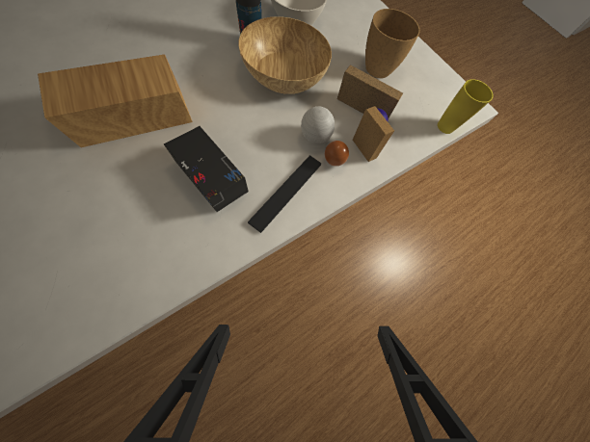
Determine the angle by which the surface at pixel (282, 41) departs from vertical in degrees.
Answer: 39°
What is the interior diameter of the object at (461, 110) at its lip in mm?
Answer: 49mm
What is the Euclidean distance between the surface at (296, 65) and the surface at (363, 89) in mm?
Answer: 155mm
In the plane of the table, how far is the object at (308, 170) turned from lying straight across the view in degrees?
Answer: 53°
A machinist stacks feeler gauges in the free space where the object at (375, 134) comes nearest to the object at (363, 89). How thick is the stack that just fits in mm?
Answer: 54mm
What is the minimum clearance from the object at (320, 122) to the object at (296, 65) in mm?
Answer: 50mm
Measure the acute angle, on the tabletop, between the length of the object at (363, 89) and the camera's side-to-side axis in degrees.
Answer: 31°
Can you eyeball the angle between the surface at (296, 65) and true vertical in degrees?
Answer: 90°
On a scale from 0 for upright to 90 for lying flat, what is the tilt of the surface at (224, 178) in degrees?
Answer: 90°
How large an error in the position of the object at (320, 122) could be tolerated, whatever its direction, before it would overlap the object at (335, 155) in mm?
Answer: 9mm
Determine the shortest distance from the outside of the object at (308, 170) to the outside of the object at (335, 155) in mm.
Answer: 9mm
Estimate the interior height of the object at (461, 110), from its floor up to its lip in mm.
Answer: 79mm
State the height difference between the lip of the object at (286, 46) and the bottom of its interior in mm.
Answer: 45mm
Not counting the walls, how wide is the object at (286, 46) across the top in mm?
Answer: 161mm
